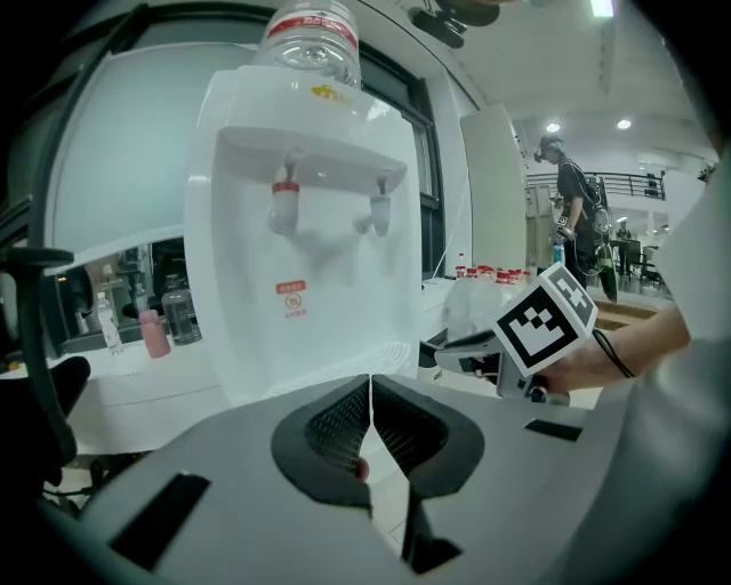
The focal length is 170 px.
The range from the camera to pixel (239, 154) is 118mm.
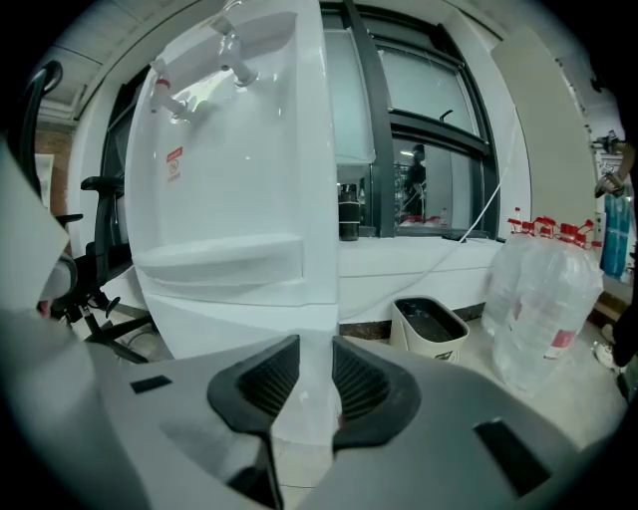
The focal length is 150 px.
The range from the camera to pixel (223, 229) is 140mm.
